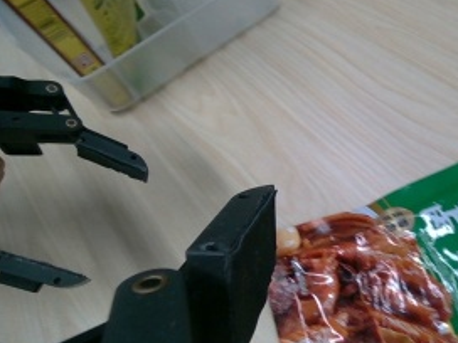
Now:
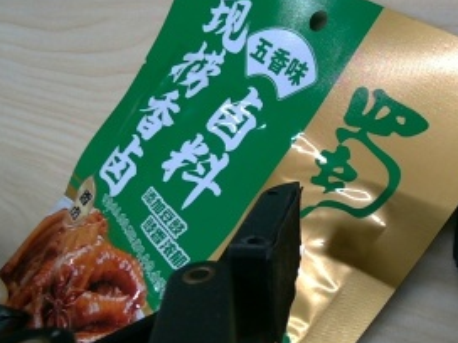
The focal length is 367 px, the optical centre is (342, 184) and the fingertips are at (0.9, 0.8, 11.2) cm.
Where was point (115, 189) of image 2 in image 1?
[433, 232]
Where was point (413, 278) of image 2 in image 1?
out of view
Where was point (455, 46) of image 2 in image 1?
out of view
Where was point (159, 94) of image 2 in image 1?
out of view
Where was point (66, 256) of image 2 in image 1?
[376, 251]
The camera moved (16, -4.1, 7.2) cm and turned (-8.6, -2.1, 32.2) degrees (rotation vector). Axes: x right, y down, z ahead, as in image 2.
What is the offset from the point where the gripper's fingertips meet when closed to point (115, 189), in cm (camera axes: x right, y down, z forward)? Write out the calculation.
Same point in image 1: (433, 232)
Lens distortion: small
Without the rotation = (433, 232) rotated by (8.6, 2.1, -32.2) degrees = (444, 120)
Parallax in x = 444 − 115 = 329 px
Pixels from centre = 444 − 342 = 102 px
Depth = (focal length × move right − pixels from centre × move ahead) ÷ parallax = (367 × 16 − 102 × 7.2) ÷ 329 = (5872 − 734.4) ÷ 329 = 5137.6 ÷ 329 = 15.6 cm
Right of the camera ≈ -9.8 cm
Down from the camera ≈ 0.2 cm
Offset = (right, down, depth) − fingertips = (-9.8, 0.2, 15.6) − (0.9, 0.8, 11.2) = (-10.7, -0.6, 4.4) cm
Is that point where the fingertips would close? no
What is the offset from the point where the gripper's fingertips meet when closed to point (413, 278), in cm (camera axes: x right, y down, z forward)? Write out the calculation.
Same point in image 1: out of view, so can't triangulate
Depth by eye ≈ 11.1 cm
Right of the camera = (x − centre x) × depth ÷ focal length = (413 − 342) × 11.1 ÷ 367 = 2.1 cm
Down from the camera = (y − centre y) × depth ÷ focal length = (278 − 184) × 11.1 ÷ 367 = 2.8 cm
Offset = (right, down, depth) − fingertips = (2.1, 2.8, 11.1) − (0.9, 0.8, 11.2) = (1.2, 2.0, -0.1) cm
Is that point where the fingertips would close? no
